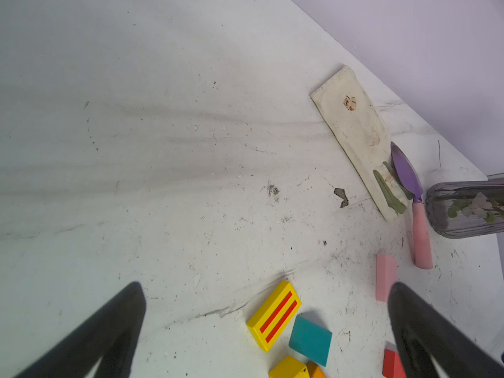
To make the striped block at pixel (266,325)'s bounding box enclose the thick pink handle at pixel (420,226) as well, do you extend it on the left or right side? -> right
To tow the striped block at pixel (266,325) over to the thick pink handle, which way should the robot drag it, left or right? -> right
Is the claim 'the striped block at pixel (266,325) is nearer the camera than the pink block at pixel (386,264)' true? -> yes
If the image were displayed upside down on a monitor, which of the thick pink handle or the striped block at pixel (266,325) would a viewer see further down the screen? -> the thick pink handle
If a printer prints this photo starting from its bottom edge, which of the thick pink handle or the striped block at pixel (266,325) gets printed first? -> the striped block
